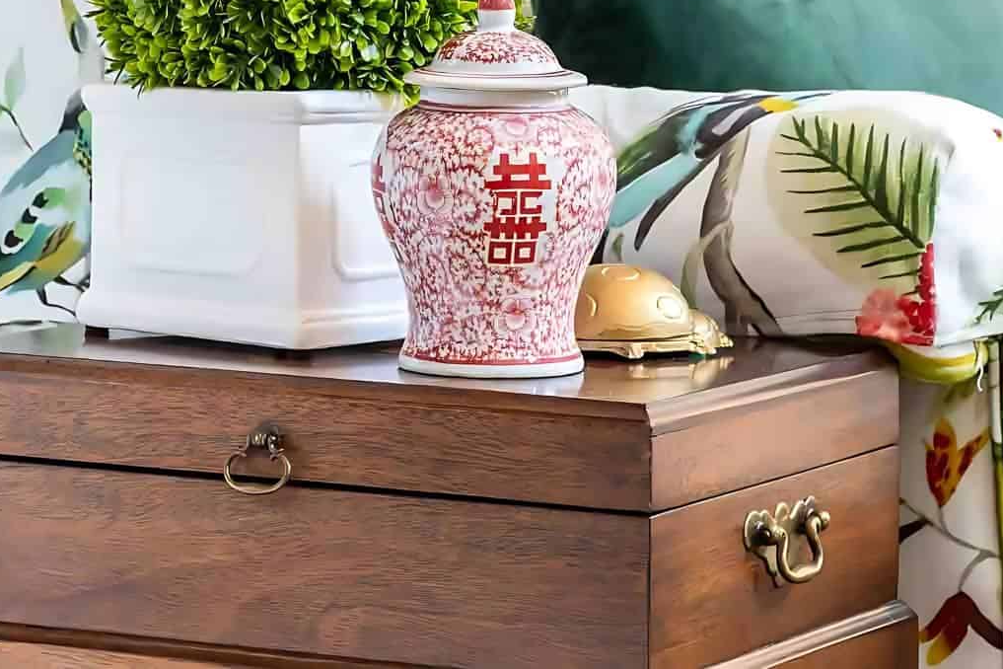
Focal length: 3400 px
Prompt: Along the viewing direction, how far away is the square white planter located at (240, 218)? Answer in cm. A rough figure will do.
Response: 189

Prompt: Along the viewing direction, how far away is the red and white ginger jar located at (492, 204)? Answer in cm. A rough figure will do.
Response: 180

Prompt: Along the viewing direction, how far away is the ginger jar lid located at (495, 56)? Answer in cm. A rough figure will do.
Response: 183

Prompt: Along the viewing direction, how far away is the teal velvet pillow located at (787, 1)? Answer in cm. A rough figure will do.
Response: 229

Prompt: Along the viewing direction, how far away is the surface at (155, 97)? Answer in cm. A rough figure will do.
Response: 191

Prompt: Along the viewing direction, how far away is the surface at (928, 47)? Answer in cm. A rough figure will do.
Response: 241

